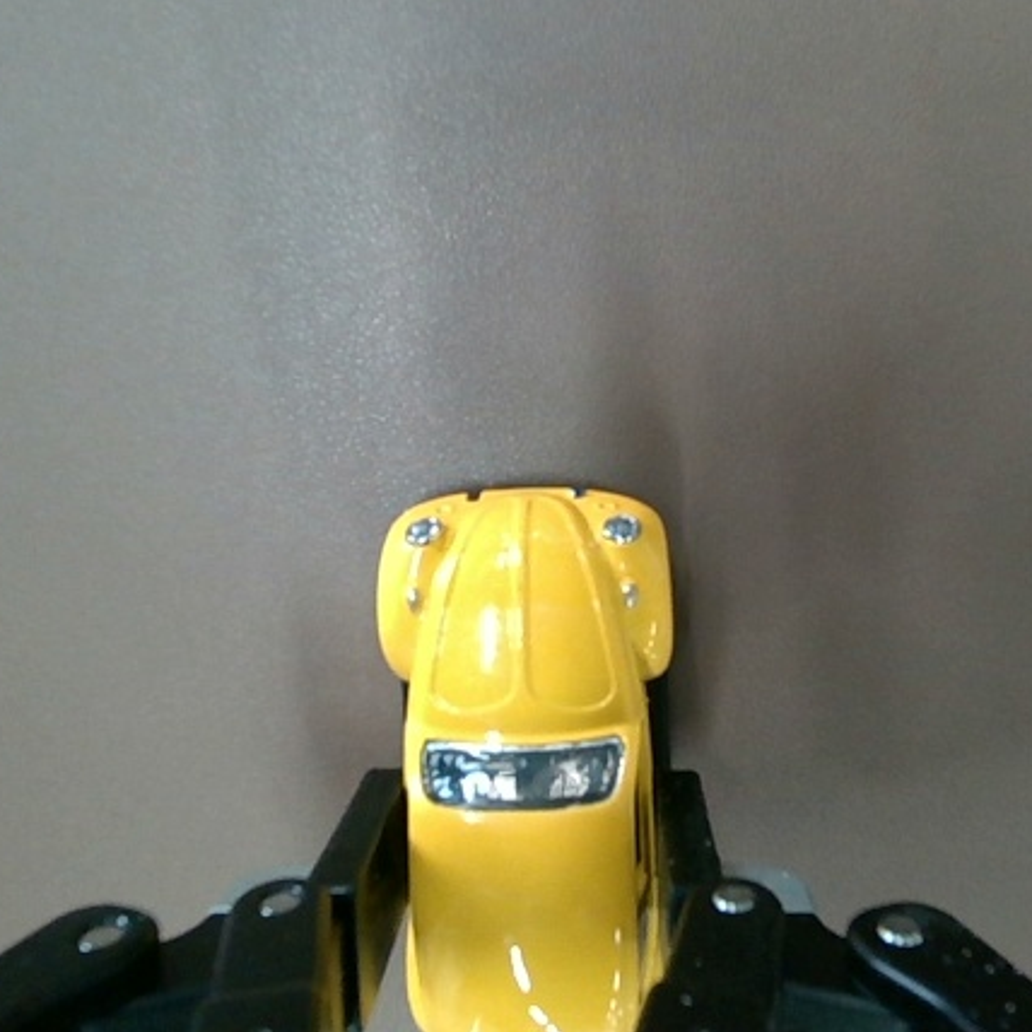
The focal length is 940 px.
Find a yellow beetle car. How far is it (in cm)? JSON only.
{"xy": [524, 599], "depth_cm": 14.1}
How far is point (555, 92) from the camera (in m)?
0.150
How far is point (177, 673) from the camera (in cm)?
16.7
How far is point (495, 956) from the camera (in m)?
0.137
